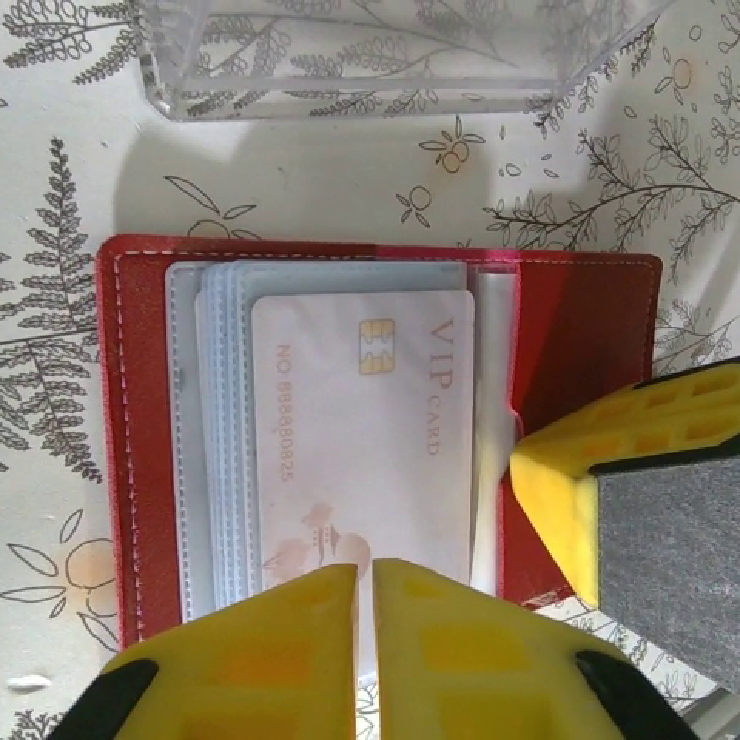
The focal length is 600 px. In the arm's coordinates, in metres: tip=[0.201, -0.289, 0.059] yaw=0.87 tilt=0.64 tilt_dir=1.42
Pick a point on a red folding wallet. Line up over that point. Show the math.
Red folding wallet: at (585, 312)
Spot straight below the gripper: (284, 528)
Offset right in the image ~ 0.099 m
Offset up in the image ~ 0.039 m
Image right, in the arm's axes = (cos(yaw), sin(yaw)) = (cos(0.87), sin(0.87)) = (0.645, 0.764)
Image up, in the arm's axes = (-sin(yaw), cos(yaw)) = (-0.764, 0.645)
Move = offset right * image right + offset up * image up = 0.099 * (0.645, 0.764) + 0.039 * (-0.764, 0.645) = (0.034, 0.101) m
Goal = tip + move = (0.201, -0.289) + (0.034, 0.101) = (0.235, -0.188) m
Length of the move = sqrt(0.034**2 + 0.101**2) = 0.107 m
Lined up to begin with (within 0.02 m)? 0.107 >= 0.02, so no
